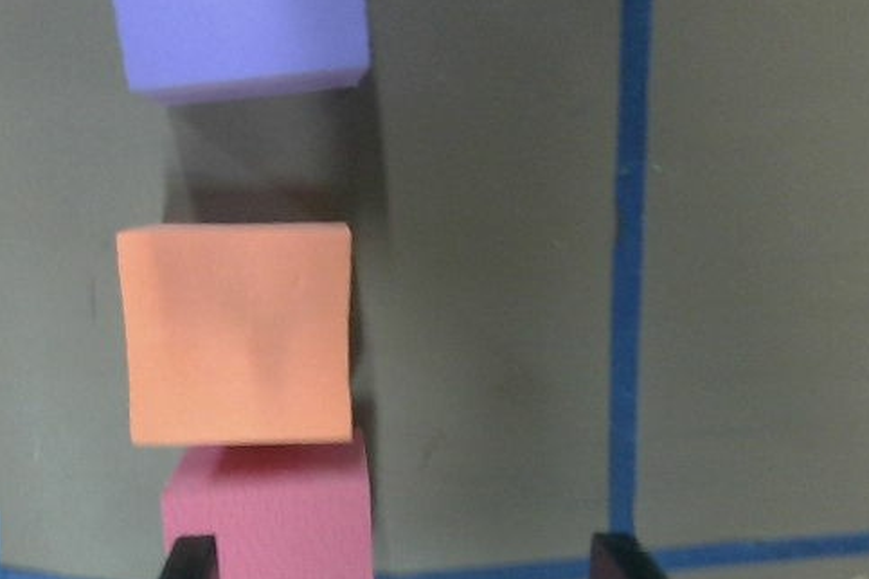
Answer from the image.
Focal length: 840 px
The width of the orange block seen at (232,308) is 5.6 centimetres.
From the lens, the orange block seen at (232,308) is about 21.4 centimetres away.
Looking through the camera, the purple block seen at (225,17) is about 19.8 centimetres away.
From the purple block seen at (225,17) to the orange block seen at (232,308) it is 6.9 centimetres.
